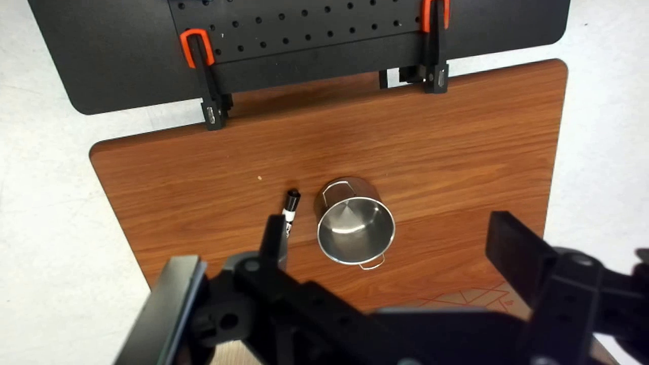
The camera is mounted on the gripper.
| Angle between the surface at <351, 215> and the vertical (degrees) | 82 |
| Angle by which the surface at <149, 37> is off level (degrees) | 3 |
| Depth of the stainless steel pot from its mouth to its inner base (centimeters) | 6.3 |
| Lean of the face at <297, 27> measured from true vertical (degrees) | 89 |
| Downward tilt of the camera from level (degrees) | 65 |
